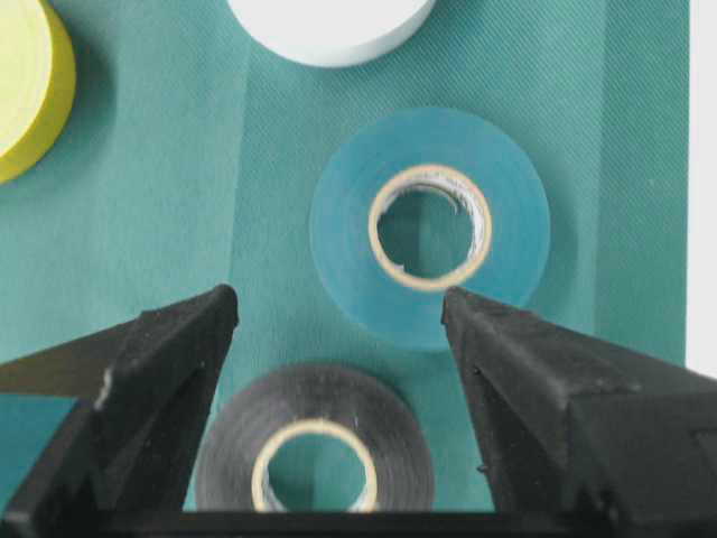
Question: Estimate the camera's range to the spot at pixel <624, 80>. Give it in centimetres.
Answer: 23.9

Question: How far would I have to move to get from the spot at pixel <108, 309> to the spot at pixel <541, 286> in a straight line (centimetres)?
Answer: 14.1

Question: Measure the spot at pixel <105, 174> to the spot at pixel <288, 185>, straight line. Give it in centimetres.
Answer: 6.0

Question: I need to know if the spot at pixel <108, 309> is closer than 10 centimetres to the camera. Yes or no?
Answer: no

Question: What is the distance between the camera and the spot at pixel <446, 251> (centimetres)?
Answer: 23.7

